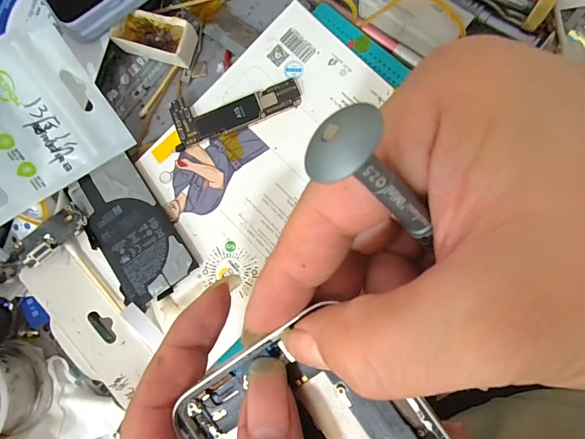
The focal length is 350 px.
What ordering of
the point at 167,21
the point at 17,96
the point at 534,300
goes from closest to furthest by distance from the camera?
the point at 534,300
the point at 17,96
the point at 167,21

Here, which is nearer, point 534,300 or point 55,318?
point 534,300

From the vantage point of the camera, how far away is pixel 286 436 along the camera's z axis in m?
0.098

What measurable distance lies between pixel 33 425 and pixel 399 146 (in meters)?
0.250

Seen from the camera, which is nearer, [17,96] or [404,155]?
[404,155]

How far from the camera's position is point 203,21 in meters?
0.233

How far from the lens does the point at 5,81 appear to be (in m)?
0.191

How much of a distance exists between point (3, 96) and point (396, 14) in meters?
0.224

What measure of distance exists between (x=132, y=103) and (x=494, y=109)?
220 mm

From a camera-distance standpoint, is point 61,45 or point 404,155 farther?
point 61,45

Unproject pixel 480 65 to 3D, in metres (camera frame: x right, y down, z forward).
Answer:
(0.038, -0.031, 0.073)

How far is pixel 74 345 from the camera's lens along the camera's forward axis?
190mm

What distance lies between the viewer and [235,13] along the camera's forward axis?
23.3 centimetres

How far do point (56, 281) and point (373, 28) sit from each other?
240 mm

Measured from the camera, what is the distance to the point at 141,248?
20.1 cm

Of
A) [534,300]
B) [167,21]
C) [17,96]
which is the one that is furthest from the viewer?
[167,21]

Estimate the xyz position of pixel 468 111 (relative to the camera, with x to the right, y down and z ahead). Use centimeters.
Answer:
(3.5, -2.2, 7.3)

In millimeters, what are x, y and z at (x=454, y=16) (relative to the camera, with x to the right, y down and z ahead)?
(89, -112, 202)

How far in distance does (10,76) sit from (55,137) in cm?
3.8

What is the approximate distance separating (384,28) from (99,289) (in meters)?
0.230

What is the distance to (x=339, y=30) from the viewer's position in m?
0.216

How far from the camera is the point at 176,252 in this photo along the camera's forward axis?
19.9 cm

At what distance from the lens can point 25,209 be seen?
19.9 centimetres
